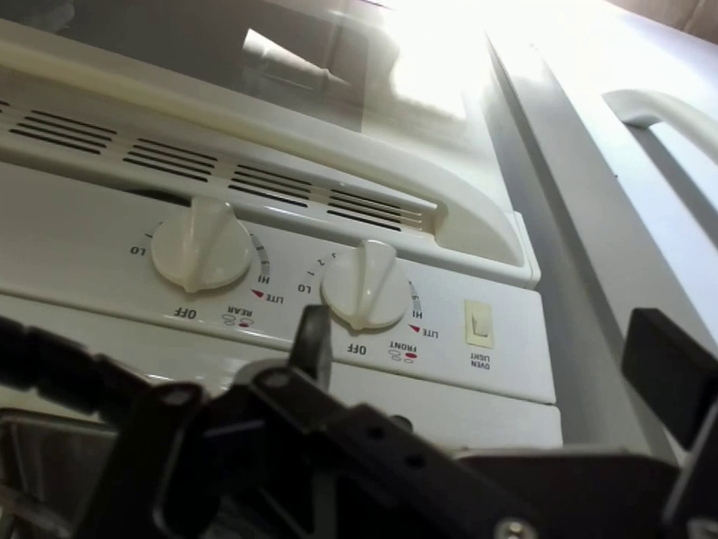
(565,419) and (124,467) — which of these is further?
(565,419)

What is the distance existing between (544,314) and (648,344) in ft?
0.66

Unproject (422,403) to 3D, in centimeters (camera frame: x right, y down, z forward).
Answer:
(3.2, 6.7, 27.3)

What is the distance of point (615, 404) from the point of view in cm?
29.3

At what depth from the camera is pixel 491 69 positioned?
672mm

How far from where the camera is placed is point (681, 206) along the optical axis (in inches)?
13.46

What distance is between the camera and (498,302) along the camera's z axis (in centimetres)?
33.3

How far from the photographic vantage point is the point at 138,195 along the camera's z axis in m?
0.32

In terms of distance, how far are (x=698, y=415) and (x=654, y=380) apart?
0.02 meters

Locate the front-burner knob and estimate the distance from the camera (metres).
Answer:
(366, 287), 0.294 metres

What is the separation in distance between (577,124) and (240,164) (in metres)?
0.25

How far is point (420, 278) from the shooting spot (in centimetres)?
32.6

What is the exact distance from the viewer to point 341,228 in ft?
1.08

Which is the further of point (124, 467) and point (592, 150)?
point (592, 150)

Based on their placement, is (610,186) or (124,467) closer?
(124,467)

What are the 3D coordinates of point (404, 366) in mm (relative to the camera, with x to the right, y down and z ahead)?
(24, 50, 284)

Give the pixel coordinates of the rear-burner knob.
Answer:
(202,247)

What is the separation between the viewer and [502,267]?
35.1 centimetres

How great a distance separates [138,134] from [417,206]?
182mm
